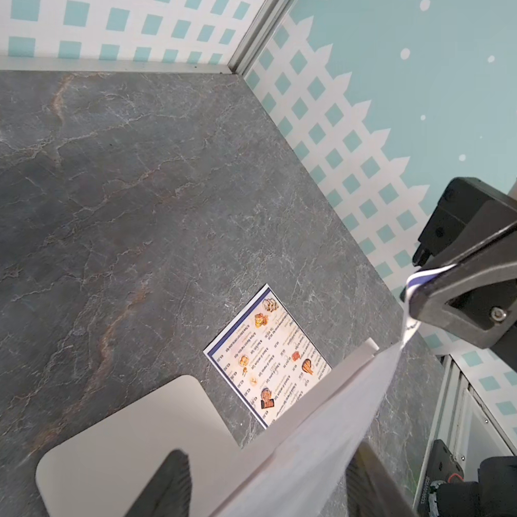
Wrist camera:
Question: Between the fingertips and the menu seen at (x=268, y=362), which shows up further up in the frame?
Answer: the menu seen at (x=268, y=362)

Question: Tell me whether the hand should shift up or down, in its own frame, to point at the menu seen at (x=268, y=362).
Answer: down

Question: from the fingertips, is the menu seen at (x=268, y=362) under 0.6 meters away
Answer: yes

